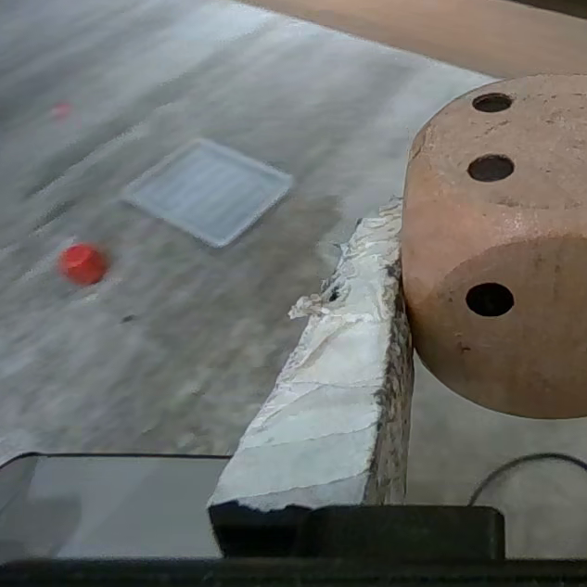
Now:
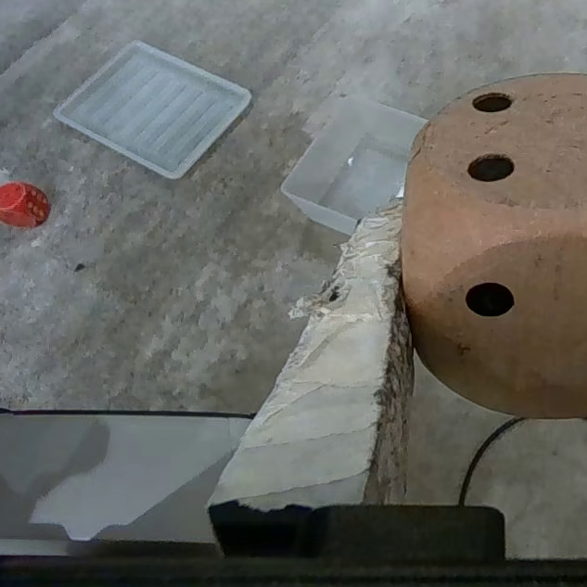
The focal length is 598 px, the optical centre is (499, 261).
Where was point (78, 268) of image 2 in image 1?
[125, 320]
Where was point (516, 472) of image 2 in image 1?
[515, 504]
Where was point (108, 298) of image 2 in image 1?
[150, 345]
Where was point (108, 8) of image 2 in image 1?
[177, 113]
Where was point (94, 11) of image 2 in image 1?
[164, 115]
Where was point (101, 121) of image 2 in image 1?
[162, 200]
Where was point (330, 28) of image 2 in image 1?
[365, 130]
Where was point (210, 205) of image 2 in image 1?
[250, 269]
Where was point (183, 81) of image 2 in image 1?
[235, 169]
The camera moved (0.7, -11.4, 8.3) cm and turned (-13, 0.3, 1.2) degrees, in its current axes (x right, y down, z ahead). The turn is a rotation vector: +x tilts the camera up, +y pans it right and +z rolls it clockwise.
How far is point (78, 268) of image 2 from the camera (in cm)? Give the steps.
In image 1: (125, 320)
Lens distortion: small
Corrected for the turn = (125, 320) rotated by (13, -0.3, -1.2) degrees = (120, 192)
Shift in y = 192 − 268 = -76 px
Pixels from centre = 192 − 261 = -69 px
Depth = (focal length × move down − pixels from centre × move ahead) ÷ shift = (598 × (-11.4) − (-69) × 8.3) ÷ (-76) = (-6817.2 − (-572.7)) ÷ (-76) = -6244.5 ÷ (-76) = 82.2 cm
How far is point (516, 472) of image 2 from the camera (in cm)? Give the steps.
In image 1: (515, 504)
Lens distortion: small
Corrected for the turn = (515, 504) rotated by (13, -0.3, -1.2) degrees = (514, 357)
Shift in y = 357 − 472 = -115 px
Pixels from centre = 357 − 261 = 96 px
Depth = (focal length × move down − pixels from centre × move ahead) ÷ shift = (598 × (-11.4) − 96 × 8.3) ÷ (-115) = (-6817.2 − 796.8) ÷ (-115) = -7614 ÷ (-115) = 66.2 cm
